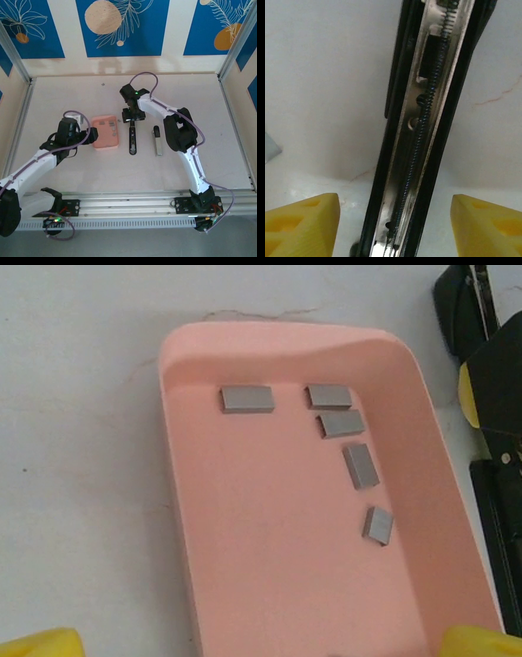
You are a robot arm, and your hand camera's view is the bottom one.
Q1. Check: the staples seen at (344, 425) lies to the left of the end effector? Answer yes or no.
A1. No

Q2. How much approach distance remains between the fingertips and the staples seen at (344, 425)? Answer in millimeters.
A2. 166 millimeters

